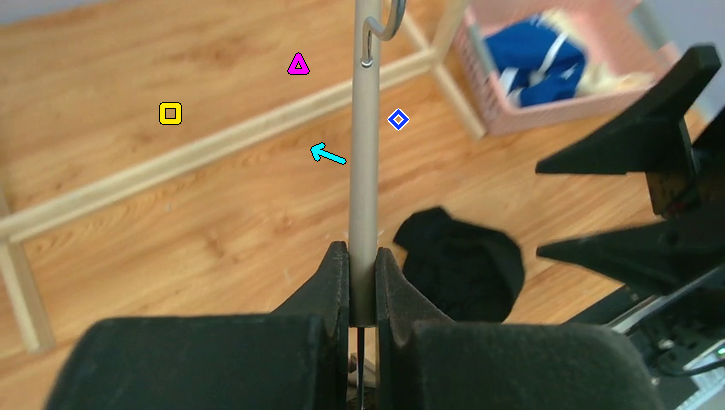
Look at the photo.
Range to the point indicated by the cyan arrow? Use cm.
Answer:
51.0
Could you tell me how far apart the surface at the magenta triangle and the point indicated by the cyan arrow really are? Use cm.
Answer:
14.2
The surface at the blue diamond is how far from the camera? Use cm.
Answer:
53.9
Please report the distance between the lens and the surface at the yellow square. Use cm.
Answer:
50.1
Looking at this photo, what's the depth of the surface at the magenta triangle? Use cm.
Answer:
54.7
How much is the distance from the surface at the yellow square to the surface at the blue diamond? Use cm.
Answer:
31.7
